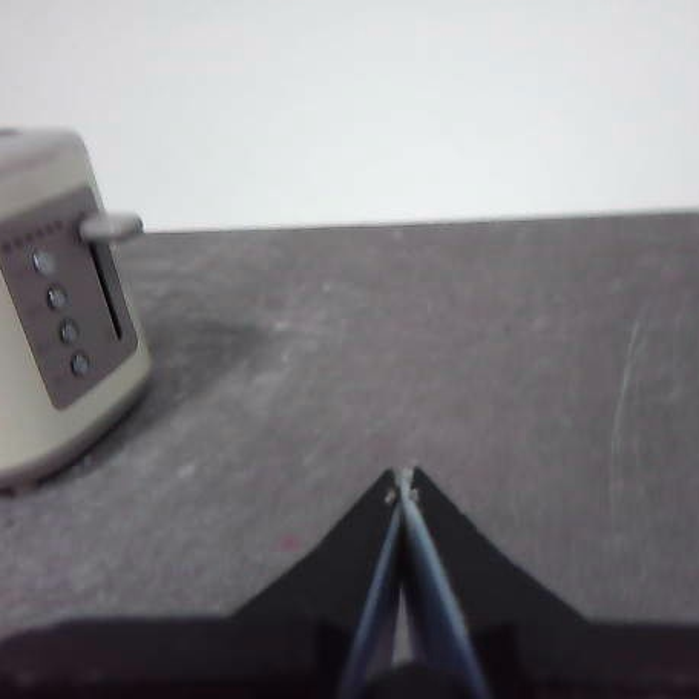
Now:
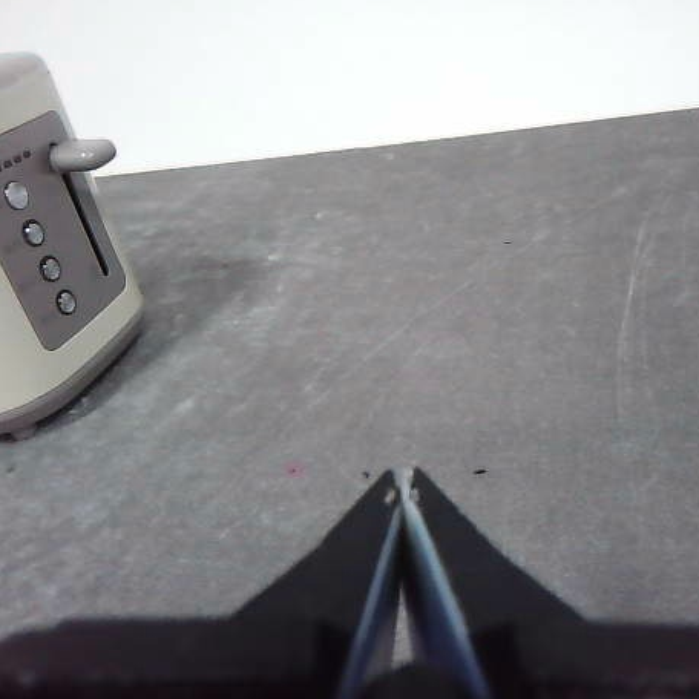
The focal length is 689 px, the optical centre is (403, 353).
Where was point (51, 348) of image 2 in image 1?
[61, 408]
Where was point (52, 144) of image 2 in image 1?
[82, 216]
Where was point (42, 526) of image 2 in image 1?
[36, 586]
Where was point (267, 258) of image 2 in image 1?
[274, 327]
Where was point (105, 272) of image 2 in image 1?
[119, 336]
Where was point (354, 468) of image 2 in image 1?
hidden
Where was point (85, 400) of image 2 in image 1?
[87, 459]
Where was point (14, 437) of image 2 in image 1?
[14, 492]
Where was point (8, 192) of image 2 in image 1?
[36, 258]
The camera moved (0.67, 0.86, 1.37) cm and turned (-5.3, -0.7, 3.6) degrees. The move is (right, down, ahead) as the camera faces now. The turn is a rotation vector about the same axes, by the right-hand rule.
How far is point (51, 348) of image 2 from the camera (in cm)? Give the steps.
Match in image 1: (61, 408)
Lens distortion: small
Corrected for the turn = (61, 408) rotated by (5.3, 0.7, -3.6) degrees = (75, 365)
Parallax in x = 75 - 51 = 24 px
Pixels from centre = 75 - 403 = -328 px
Depth = (focal length × move right - pixels from centre × move ahead) / parallax = (689 × 0.67 - (-328) × 1.37) / 24 = (461.63 - (-449.36)) / 24 = 910.99 / 24 = 38.0 cm
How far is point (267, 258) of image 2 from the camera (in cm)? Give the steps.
Match in image 1: (274, 327)
Lens distortion: small
Corrected for the turn = (274, 327) rotated by (5.3, 0.7, -3.6) degrees = (278, 271)
Parallax in y = 271 - 258 = 13 px
Pixels from centre = 271 - 353 = -82 px
Depth = (focal length × move down - pixels from centre × move ahead) / parallax = (689 × 0.86 - (-82) × 1.37) / 13 = (592.54 - (-112.34)) / 13 = 704.88 / 13 = 54.2 cm
